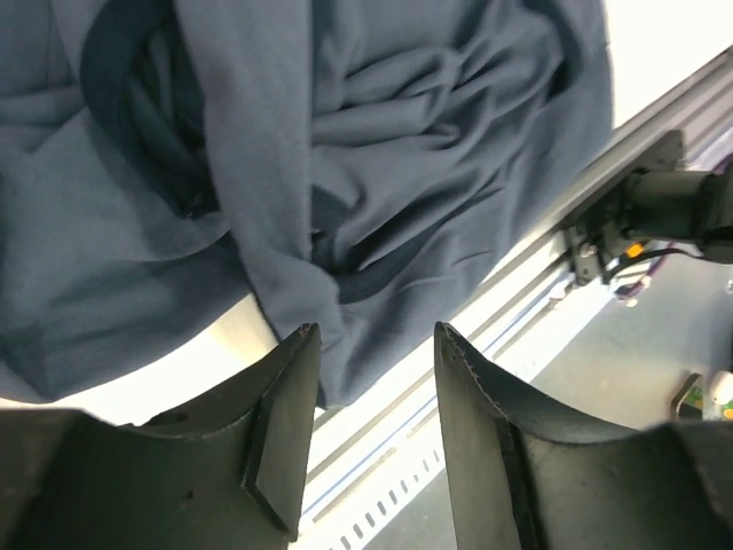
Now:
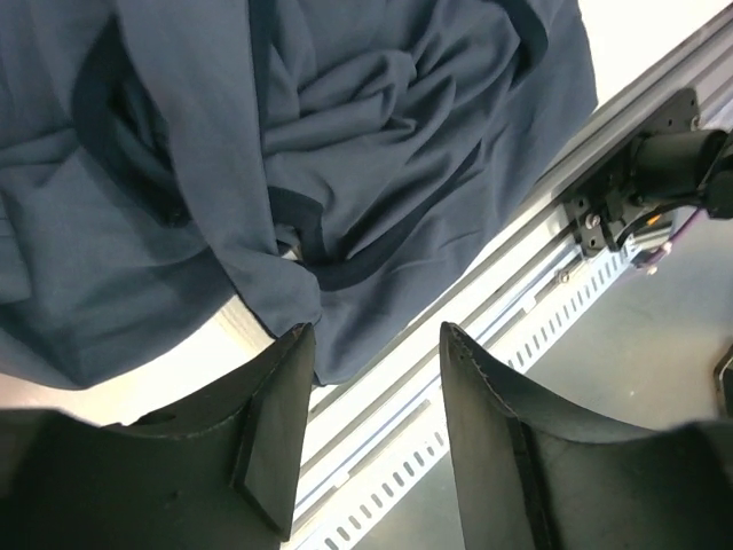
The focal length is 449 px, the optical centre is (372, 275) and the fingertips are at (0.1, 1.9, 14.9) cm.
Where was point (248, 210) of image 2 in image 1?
[286, 206]
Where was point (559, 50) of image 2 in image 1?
[586, 75]
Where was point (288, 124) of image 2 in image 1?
[330, 114]
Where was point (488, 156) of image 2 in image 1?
[508, 174]
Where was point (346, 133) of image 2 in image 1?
[389, 132]
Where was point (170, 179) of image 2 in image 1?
[190, 160]
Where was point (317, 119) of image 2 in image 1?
[362, 113]
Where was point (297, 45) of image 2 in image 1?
[349, 26]
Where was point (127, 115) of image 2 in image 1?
[146, 80]
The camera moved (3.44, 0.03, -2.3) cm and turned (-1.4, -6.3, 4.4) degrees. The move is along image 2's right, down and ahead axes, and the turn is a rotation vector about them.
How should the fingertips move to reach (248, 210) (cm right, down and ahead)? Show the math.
Same point in image 1: (286, 206)
Lens distortion: small
Corrected for the turn = (286, 206) rotated by (1.4, 6.3, -4.4) degrees = (331, 201)
Parallax in x = 331 - 248 = 83 px
Pixels from centre = 331 - 372 = -41 px
Depth = (focal length * move right - pixels from centre * move ahead) / parallax = (449 * 3.44 - (-41) * (-2.3)) / 83 = (1544.56 - 94.3) / 83 = 1450.26 / 83 = 17.5 cm
Right of the camera = (x - centre x) * depth / focal length = (248 - 372) * 17.5 / 449 = -4.8 cm
Down from the camera = (y - centre y) * depth / focal length = (210 - 275) * 17.5 / 449 = -2.5 cm
Offset = (right, down, depth) - fingertips = (-4.8, -2.5, 17.5) - (0.1, 1.9, 14.9) = (-4.9, -4.4, 2.6) cm
Between the fingers? no
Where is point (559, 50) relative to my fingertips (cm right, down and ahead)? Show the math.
Same point in image 1: (586, 75)
Lens distortion: small
Corrected for the turn = (586, 75) rotated by (1.4, 6.3, -4.4) degrees = (635, 30)
Parallax in x = 635 - 559 = 76 px
Pixels from centre = 635 - 372 = 263 px
Depth = (focal length * move right - pixels from centre * move ahead) / parallax = (449 * 3.44 - 263 * (-2.3)) / 76 = (1544.56 - (-604.9)) / 76 = 2149.46 / 76 = 28.3 cm
Right of the camera ≈ 11.9 cm
Down from the camera ≈ -14.4 cm
Offset = (right, down, depth) - fingertips = (11.9, -14.4, 28.3) - (0.1, 1.9, 14.9) = (11.8, -16.3, 13.4) cm
Between the fingers? no
